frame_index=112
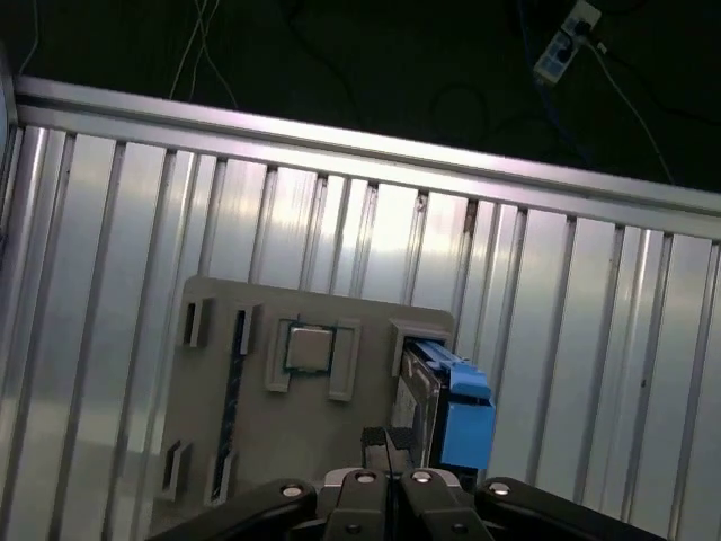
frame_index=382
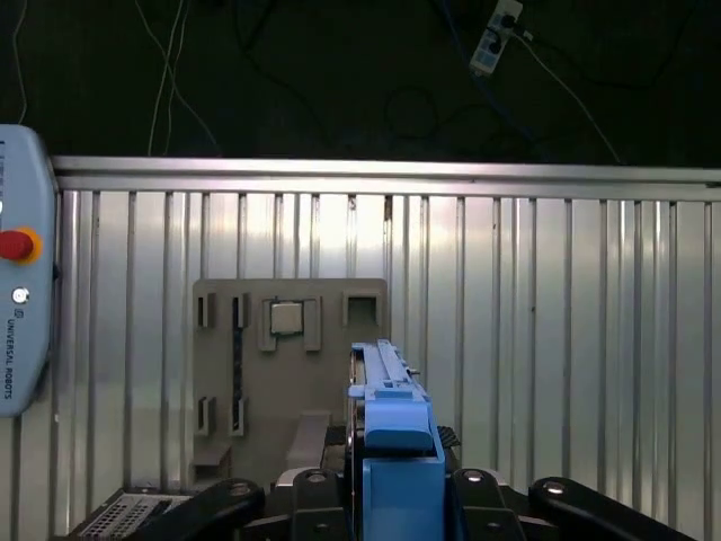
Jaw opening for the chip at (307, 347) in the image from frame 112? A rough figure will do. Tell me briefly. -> Something like 3 centimeters.
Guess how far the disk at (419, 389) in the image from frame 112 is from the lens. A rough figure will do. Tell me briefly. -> Roughly 23 centimeters.
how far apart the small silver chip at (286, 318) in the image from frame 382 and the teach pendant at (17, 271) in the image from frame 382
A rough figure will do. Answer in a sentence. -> They're about 28 centimeters apart.
